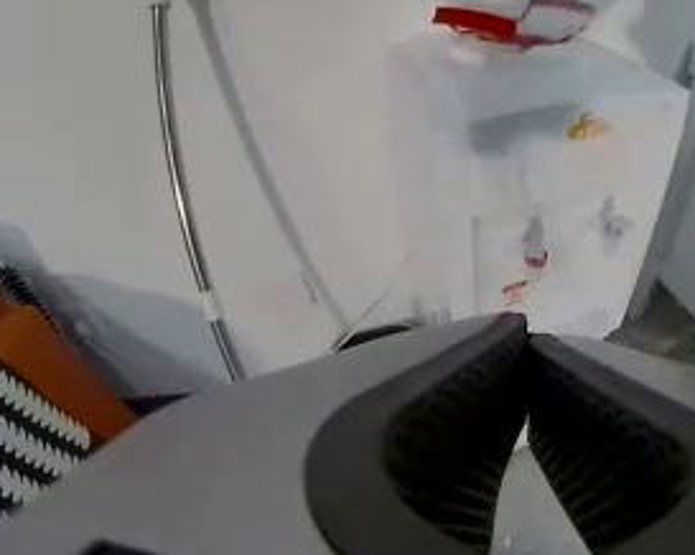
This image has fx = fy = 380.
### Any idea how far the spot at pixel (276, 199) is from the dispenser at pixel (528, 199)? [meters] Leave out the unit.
0.436

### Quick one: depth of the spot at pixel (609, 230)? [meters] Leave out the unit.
0.372

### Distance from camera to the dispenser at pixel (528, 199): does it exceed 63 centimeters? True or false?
False.

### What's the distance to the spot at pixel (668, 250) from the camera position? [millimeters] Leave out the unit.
731

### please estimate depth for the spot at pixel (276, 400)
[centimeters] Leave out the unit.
9.3

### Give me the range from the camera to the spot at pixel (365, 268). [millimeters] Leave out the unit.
778

